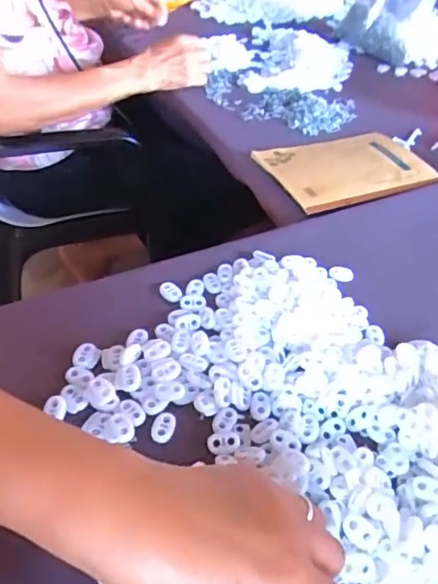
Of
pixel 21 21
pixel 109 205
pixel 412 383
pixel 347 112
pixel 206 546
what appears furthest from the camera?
pixel 109 205

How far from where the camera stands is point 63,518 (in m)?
0.232

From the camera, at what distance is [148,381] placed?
39.2 centimetres

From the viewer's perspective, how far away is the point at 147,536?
0.754 ft

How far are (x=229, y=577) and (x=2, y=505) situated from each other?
108 millimetres

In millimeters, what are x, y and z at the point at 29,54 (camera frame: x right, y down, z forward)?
(-272, -341, 725)

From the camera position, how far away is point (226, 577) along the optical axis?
228mm

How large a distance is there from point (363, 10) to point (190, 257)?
787mm

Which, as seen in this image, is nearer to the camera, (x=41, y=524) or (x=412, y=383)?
(x=41, y=524)

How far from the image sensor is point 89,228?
2.916 feet

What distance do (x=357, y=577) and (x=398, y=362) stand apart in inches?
6.30

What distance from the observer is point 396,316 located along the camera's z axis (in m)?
0.558

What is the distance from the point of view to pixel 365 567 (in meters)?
0.304

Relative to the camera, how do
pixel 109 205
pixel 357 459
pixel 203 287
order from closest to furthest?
pixel 357 459 → pixel 203 287 → pixel 109 205

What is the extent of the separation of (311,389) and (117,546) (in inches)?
7.99

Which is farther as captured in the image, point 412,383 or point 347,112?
point 347,112

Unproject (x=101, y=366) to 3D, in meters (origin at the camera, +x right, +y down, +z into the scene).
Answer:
(-0.092, 0.057, 0.402)

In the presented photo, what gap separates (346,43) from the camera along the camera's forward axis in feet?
3.284

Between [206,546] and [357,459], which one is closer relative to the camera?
[206,546]

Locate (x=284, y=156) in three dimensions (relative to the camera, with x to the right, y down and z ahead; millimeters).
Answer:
(89, -183, 676)

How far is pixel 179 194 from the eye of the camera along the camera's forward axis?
0.878m

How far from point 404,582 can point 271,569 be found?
0.396ft

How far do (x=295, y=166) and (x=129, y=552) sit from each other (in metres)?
0.527
